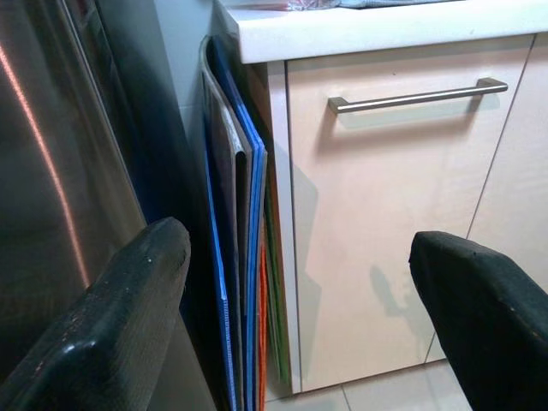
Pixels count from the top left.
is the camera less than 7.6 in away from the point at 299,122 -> no
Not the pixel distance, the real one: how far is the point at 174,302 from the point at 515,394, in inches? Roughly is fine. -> 3 in
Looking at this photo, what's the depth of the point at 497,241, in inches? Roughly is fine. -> 23 in
